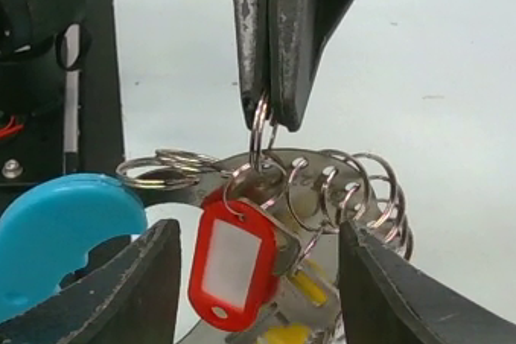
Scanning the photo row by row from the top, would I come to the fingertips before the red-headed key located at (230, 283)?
Yes.
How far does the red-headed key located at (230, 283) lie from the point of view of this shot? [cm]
16.4 cm.
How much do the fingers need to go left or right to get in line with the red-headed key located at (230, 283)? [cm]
0.8 cm to the left.
